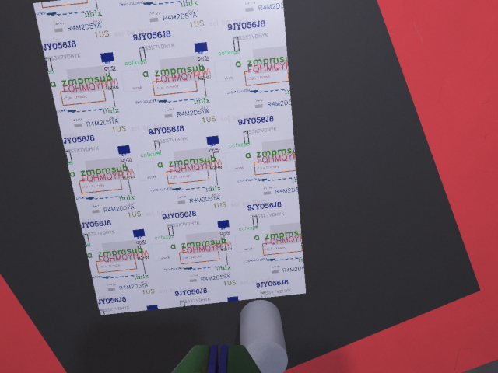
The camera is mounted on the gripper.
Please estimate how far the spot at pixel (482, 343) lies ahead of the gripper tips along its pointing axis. 11.3 inches
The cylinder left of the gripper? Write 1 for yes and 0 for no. 0
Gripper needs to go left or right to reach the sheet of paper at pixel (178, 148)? Left
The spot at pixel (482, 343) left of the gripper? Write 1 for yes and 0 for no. 0
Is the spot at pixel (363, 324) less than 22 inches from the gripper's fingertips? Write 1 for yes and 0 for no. 1
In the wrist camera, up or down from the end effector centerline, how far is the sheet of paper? Up by 0.5 inches
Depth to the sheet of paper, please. 15.9 inches
